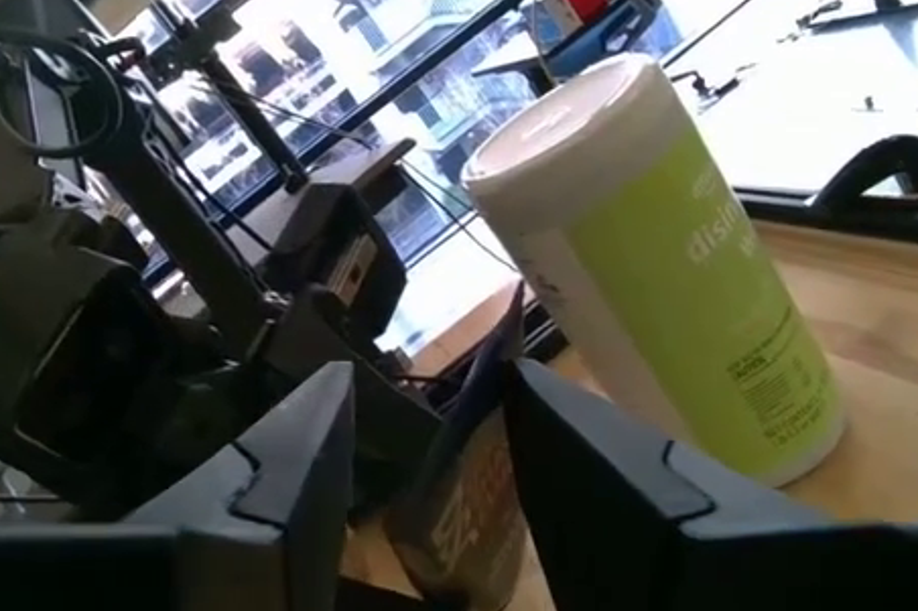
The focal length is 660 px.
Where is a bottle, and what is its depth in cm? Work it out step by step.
Location: (604, 199)
Opposite edges: (571, 344), (757, 236)
Size in the image = sqrt((757 - 571)**2 + (344 - 236)**2) = 215 px
True size ~ 9.8 cm
Distance from the camera = focal length * true size / size in the image = 660 * 9.8 / 215 = 30.1 cm
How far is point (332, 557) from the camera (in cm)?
8.2
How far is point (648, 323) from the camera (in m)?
0.296
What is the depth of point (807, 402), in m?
0.311
